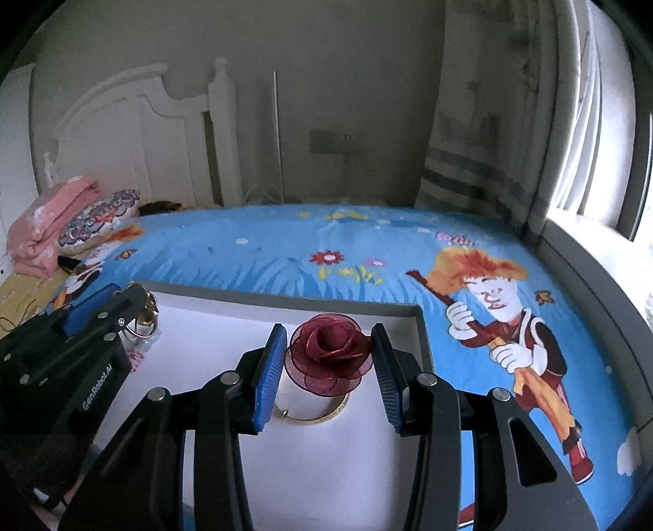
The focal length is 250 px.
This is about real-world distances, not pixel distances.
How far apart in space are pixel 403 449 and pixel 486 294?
0.200m

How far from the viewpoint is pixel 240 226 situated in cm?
37.7

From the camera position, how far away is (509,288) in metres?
0.255

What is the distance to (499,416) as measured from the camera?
0.049m

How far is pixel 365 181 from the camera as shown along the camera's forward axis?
2.810ft

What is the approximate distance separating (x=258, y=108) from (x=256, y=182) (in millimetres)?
279

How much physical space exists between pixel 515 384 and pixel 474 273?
0.159 metres

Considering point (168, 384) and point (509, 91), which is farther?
point (509, 91)

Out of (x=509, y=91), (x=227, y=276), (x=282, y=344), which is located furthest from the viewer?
(x=509, y=91)

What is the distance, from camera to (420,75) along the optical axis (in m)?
0.610

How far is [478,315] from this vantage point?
0.221 meters

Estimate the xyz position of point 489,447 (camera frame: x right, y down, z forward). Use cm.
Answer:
(4.3, 4.7, 4.4)

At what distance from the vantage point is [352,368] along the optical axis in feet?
0.334

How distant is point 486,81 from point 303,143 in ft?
2.020

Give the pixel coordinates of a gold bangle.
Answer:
[314, 413]

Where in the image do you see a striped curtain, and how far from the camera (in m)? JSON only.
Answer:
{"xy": [490, 135], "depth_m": 0.436}

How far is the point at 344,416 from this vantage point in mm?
148

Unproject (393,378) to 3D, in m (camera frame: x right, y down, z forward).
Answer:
(0.021, 0.035, 0.073)
